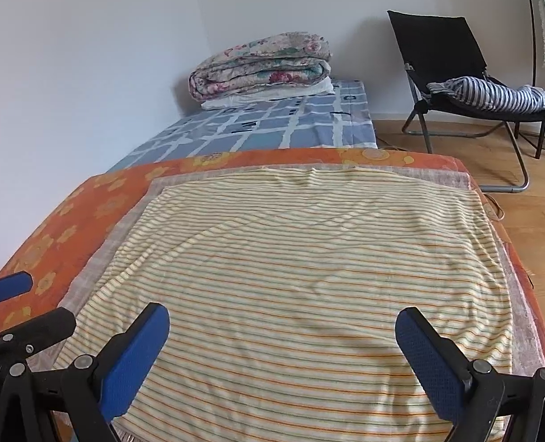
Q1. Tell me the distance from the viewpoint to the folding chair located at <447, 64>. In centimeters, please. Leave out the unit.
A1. 106.4

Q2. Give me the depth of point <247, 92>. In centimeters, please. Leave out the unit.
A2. 128.0

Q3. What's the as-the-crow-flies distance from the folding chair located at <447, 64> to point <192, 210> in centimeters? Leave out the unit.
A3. 148.0

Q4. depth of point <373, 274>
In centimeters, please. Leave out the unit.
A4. 29.4

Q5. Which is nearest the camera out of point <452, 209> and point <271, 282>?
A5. point <271, 282>

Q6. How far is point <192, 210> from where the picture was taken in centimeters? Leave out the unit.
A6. 45.6

